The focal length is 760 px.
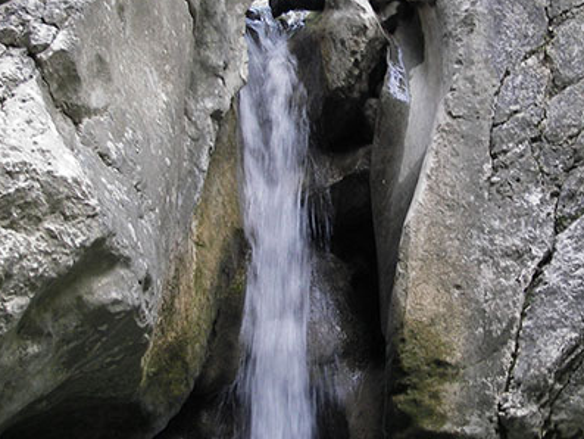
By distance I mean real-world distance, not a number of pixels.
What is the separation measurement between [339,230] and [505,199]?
253cm

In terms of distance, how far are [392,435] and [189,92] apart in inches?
126

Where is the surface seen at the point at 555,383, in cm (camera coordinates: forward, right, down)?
(581, 201, 125)

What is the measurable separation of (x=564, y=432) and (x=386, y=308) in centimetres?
185

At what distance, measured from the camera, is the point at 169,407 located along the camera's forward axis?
6402 mm

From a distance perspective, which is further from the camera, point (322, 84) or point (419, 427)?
point (322, 84)

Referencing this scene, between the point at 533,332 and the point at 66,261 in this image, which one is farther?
the point at 533,332

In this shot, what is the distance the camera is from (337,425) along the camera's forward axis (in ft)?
23.2

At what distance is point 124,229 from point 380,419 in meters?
3.39

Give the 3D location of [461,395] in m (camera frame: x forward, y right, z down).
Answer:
(5.81, 1.28, 1.33)

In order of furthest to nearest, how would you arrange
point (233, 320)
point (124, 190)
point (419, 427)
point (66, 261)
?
point (233, 320) > point (419, 427) > point (124, 190) > point (66, 261)

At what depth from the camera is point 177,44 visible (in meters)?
5.94

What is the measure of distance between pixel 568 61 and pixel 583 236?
167 cm

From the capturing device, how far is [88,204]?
404 cm

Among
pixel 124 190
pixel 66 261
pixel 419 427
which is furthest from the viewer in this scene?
pixel 419 427

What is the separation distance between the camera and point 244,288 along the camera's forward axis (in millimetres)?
7475

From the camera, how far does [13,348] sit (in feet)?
13.4

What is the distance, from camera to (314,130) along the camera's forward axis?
8619mm

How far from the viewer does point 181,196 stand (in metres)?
5.90

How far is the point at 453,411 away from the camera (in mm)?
5788

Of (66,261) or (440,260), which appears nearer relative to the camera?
(66,261)

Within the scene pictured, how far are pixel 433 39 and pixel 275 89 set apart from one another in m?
1.97

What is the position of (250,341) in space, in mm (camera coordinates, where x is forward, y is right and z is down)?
(7595, -393, 1175)
